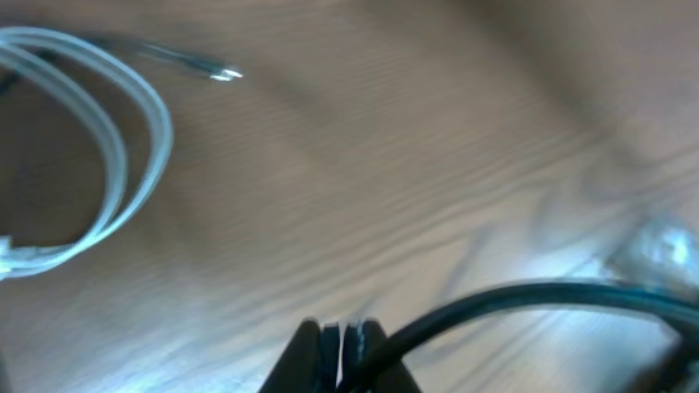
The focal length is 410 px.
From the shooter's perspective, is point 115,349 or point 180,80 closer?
point 115,349

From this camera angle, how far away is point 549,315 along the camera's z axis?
0.32 m

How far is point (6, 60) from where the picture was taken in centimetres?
16.9

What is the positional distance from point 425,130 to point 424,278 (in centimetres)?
9.9

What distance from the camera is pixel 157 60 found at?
20.0cm

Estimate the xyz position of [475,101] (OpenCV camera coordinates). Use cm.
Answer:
(9.6, -7.2, 31.3)

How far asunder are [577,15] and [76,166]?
44.7 cm

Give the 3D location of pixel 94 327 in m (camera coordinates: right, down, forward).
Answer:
(-0.108, 0.056, 0.170)

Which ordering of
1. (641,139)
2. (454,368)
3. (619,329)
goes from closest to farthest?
(454,368) → (619,329) → (641,139)

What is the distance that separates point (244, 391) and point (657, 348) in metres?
0.40

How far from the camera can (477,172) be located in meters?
0.30

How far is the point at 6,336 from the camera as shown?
0.16m

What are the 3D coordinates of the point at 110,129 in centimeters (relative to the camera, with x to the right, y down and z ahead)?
(-10.9, -3.1, 18.5)

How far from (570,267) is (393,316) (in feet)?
0.60

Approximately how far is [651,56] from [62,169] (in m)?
0.58

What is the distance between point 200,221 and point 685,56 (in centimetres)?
63.3

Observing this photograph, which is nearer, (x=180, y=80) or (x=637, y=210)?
(x=180, y=80)

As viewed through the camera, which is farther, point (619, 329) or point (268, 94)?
point (619, 329)

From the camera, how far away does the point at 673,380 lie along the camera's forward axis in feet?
1.20

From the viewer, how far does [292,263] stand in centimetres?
22.0

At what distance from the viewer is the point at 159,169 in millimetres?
193

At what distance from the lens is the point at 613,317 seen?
0.36 metres

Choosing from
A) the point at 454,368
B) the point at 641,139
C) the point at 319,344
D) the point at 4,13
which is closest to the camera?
the point at 319,344
